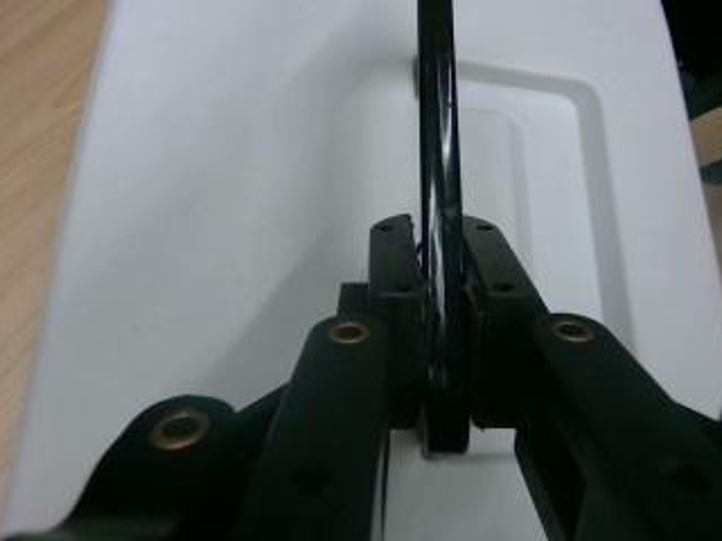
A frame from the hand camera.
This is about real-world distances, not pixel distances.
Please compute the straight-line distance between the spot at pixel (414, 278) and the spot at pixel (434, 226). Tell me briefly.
About 1.5 centimeters apart.

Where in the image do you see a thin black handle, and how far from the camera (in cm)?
(438, 111), 10.1 centimeters

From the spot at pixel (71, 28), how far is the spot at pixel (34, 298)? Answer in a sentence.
That's roughly 15.9 centimeters.

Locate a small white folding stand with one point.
I can't tell, because I don't see any small white folding stand.

